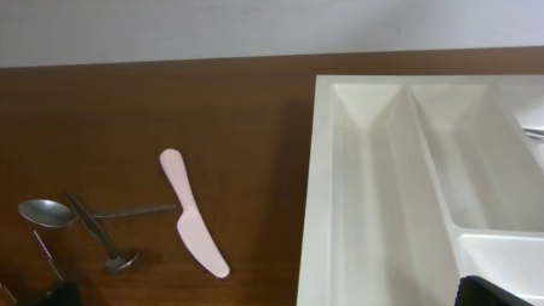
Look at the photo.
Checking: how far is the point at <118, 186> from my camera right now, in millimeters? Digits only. 376
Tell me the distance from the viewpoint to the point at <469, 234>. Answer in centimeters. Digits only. 24.5
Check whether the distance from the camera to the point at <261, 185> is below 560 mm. Yep
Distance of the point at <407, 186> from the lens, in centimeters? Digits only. 33.5
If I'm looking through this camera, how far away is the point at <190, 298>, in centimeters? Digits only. 27.2
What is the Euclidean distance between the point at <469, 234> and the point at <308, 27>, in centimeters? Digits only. 42.3
